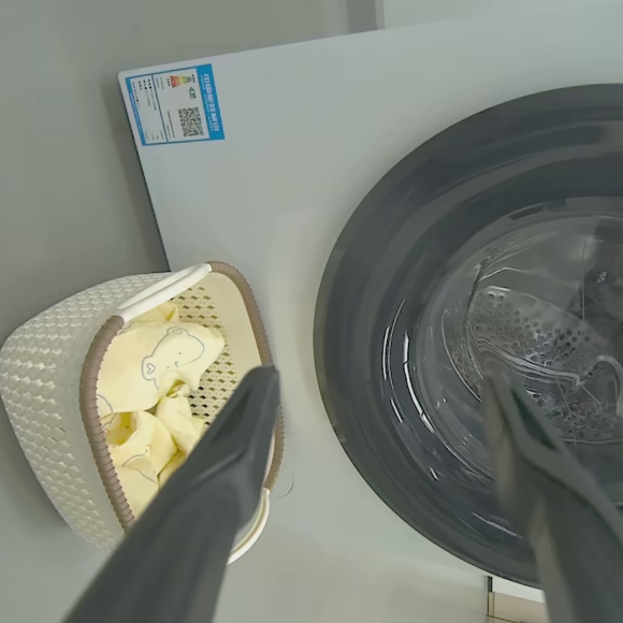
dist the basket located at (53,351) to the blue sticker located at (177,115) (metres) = 0.249
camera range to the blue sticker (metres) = 0.506
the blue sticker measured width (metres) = 0.065
